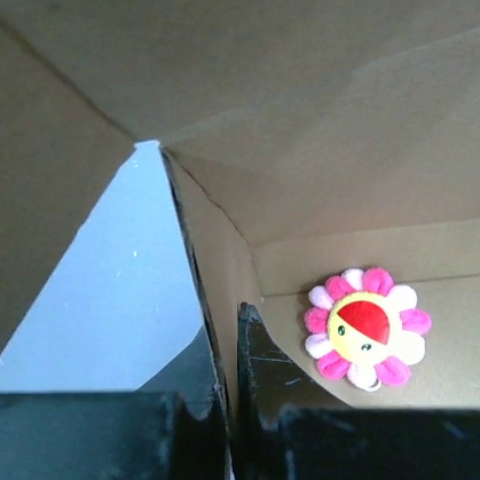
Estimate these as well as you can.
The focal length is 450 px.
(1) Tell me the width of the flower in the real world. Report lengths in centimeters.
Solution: 6.6 centimetres
